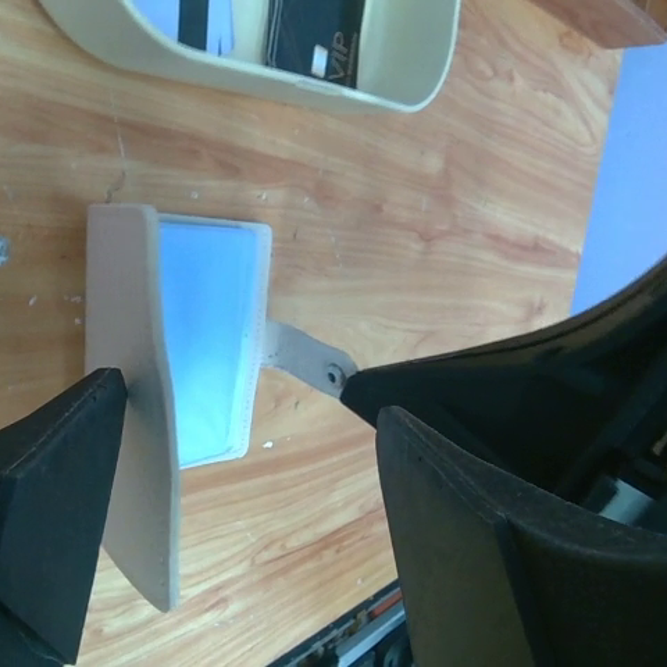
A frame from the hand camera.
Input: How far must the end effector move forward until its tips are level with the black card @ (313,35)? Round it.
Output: 17 centimeters.
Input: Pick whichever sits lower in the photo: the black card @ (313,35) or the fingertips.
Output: The fingertips.
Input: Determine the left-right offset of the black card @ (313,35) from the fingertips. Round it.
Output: Right: 2 centimeters.
